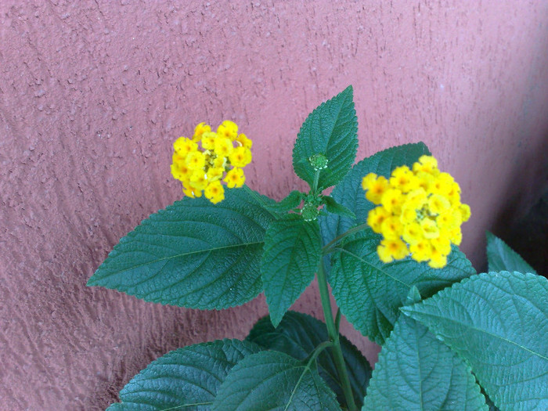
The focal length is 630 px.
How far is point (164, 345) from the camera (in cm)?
26.2
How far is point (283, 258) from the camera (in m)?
0.197
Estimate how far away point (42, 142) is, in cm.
20.6
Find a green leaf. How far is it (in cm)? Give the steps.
Pixel: (192, 254)
Edges: (88, 283), (272, 218)
Size in pixels = √((272 - 88)² + (283 - 218)²) = 195 px
Real size ≈ 7.0 cm
Distance from the camera = focal length × real size / size in pixels = 630 × 7.0 / 195 = 22.6 cm
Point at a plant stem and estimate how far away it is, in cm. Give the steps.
Pixel: (334, 338)
Edges: (320, 261), (351, 410)
Size in pixels = √((351 - 320)² + (410 - 261)²) = 152 px
Real size ≈ 5.9 cm
Distance from the camera = focal length × real size / size in pixels = 630 × 5.9 / 152 = 24.5 cm
